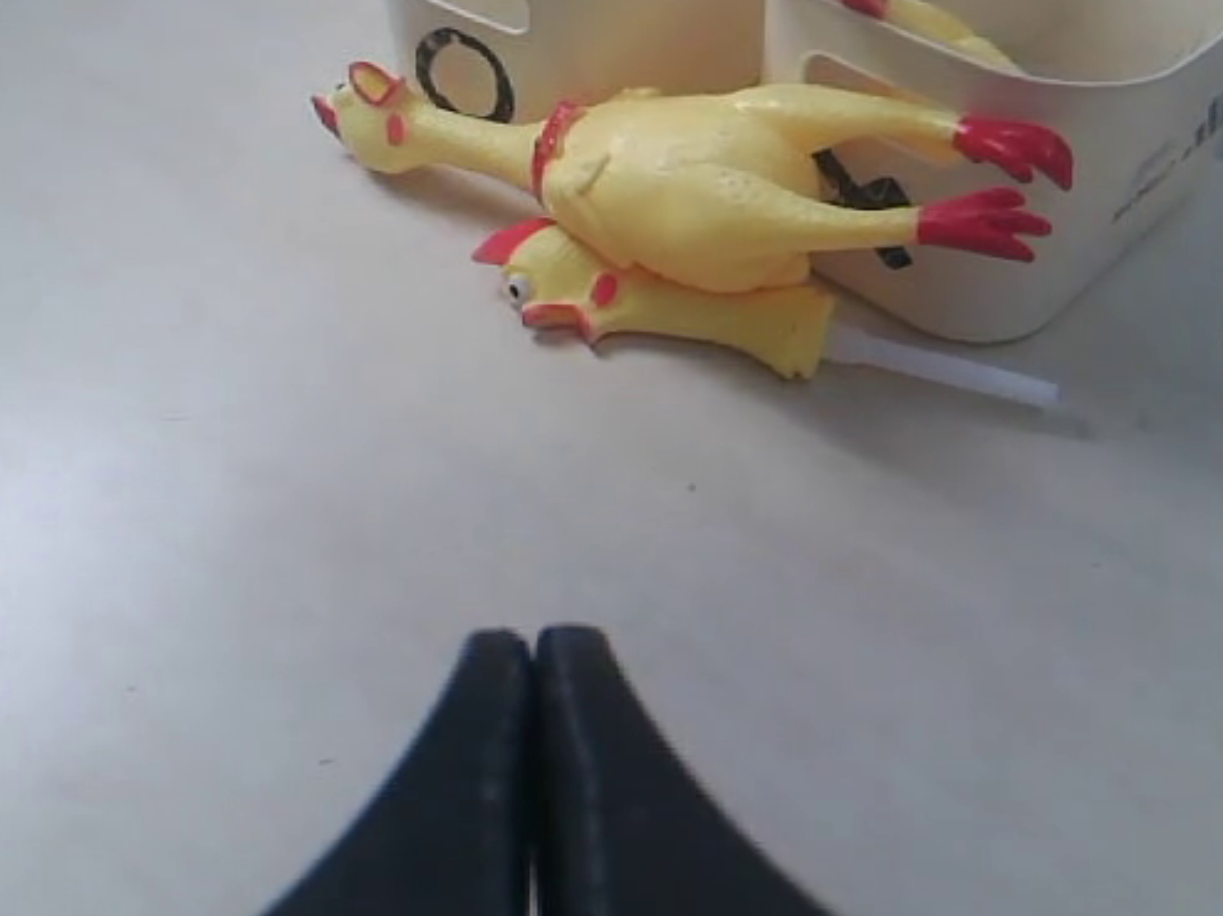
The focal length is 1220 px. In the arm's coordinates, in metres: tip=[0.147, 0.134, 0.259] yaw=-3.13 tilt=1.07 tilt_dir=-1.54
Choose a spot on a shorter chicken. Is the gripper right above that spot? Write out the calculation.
Shorter chicken: pixel (662, 313)
Spot straight below the gripper: below the image
Gap right in the image ≈ 0.053 m
Gap up in the image ≈ 0.324 m
Image right, in the arm's axes = (cos(yaw), sin(yaw)) = (cos(-3.13), sin(-3.13)) = (-1.000, -0.012)
Image up, in the arm's axes = (-sin(yaw), cos(yaw)) = (0.012, -1.000)
Move = gap right × image right + gap up × image up = 0.053 × (-1.000, -0.012) + 0.324 × (0.012, -1.000) = (-0.049, -0.325) m
Goal = tip + move = (0.147, 0.134) + (-0.049, -0.325) = (0.098, -0.191) m
Distance to move = √((-0.049)² + (-0.325)²) = 0.329 m
Lined up (within 0.02 m)? 0.329 ≥ 0.02, so no
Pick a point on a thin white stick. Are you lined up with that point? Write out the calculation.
Thin white stick: pixel (946, 375)
Spot straight below the gripper: below the image
Gap right in the image ≈ 0.171 m
Gap up in the image ≈ 0.290 m
Image right, in the arm's axes = (cos(yaw), sin(yaw)) = (cos(-3.13), sin(-3.13)) = (-1.000, -0.012)
Image up, in the arm's axes = (-sin(yaw), cos(yaw)) = (0.012, -1.000)
Move = gap right × image right + gap up × image up = 0.171 × (-1.000, -0.012) + 0.290 × (0.012, -1.000) = (-0.168, -0.292) m
Goal = tip + move = (0.147, 0.134) + (-0.168, -0.292) = (-0.021, -0.158) m
Distance to move = √((-0.168)² + (-0.292)²) = 0.337 m
Lined up (within 0.02 m)? 0.337 ≥ 0.02, so no
